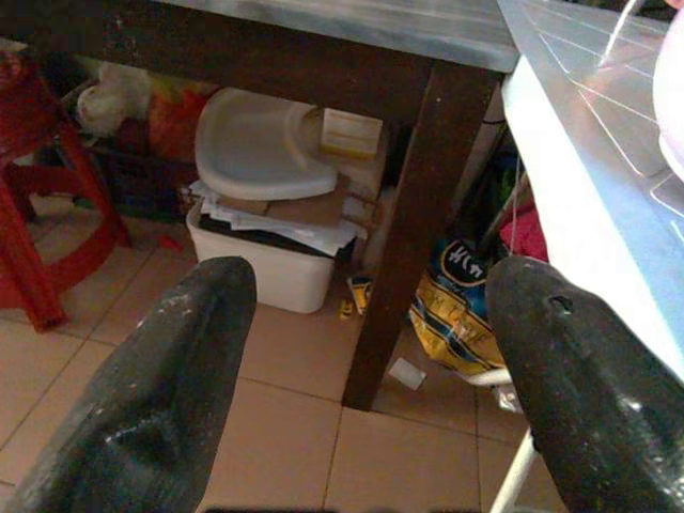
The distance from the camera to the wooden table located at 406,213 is 50.8 cm.
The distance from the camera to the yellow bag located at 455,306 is 84.9 cm.
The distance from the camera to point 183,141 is 100.5 cm.
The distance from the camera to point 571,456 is 6.7 cm.
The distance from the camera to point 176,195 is 106.5 cm.
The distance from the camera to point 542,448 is 7.5 cm.
